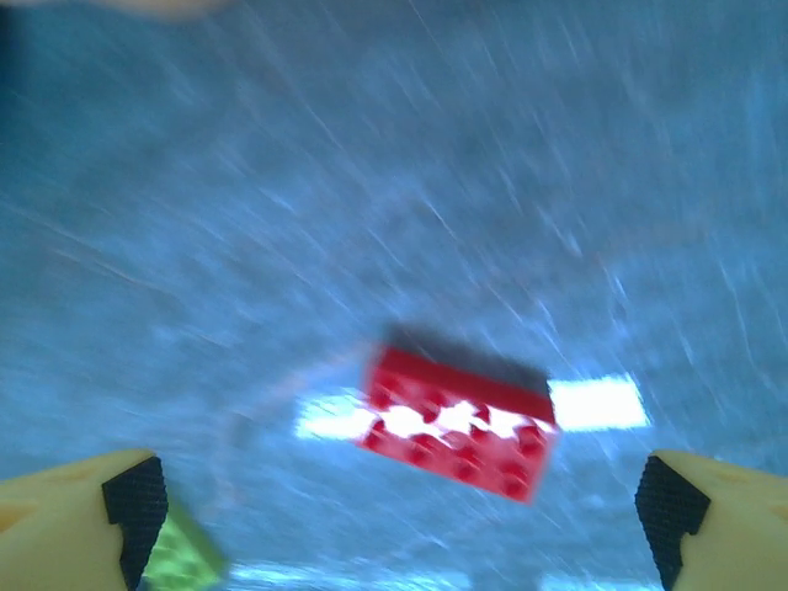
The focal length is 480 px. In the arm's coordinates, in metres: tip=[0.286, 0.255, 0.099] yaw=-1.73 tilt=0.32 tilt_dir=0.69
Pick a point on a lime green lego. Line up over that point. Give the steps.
Lime green lego: at (187, 563)
Spot straight below the gripper: (456, 337)
Gap right in the picture ≈ -0.114 m
Gap up in the picture ≈ -0.110 m
Picture right, in the arm's axes = (cos(yaw), sin(yaw)) = (cos(-1.73), sin(-1.73)) = (-0.159, -0.987)
Picture up, in the arm's axes = (-sin(yaw), cos(yaw)) = (0.987, -0.159)
Move = gap right × picture right + gap up × picture up = -0.114 × (-0.159, -0.987) + (-0.110) × (0.987, -0.159) = (-0.090, 0.130) m
Goal = tip + move = (0.286, 0.255) + (-0.090, 0.130) = (0.196, 0.385) m
Distance to move = √((-0.090)² + 0.130²) = 0.158 m
Lined up to begin with (within 0.02 m)? 0.158 ≥ 0.02, so no
